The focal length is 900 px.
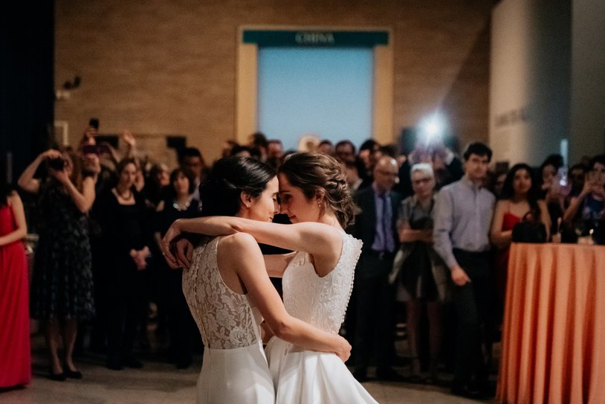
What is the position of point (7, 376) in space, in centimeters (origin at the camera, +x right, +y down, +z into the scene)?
(-188, 111, 574)

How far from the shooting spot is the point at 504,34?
12.3m

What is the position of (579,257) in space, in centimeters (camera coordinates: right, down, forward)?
(158, 31, 521)

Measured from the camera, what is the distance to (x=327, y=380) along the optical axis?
253 cm

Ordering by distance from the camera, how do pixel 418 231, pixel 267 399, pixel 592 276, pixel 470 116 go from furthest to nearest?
pixel 470 116
pixel 418 231
pixel 592 276
pixel 267 399

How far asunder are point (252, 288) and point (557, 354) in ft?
10.8

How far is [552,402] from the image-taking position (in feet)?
17.3

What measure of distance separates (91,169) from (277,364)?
4.82m

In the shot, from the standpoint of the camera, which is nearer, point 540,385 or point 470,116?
point 540,385

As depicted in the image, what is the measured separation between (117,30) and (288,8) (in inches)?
104

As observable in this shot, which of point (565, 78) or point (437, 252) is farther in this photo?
point (565, 78)

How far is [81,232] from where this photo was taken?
634 cm

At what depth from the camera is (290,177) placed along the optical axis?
2702 mm

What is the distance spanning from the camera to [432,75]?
1346 centimetres

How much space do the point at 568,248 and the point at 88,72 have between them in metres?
9.93

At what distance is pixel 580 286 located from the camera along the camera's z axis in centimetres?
519

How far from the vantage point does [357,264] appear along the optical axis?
6.43 metres

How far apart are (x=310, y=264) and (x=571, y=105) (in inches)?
279

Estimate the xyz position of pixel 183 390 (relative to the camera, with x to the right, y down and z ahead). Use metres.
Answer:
(-0.77, 1.22, 5.85)

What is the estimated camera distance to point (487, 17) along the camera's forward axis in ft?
43.9

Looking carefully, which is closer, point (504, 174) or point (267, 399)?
point (267, 399)

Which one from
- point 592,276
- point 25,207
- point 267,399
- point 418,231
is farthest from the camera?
point 25,207

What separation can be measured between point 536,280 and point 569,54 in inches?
178
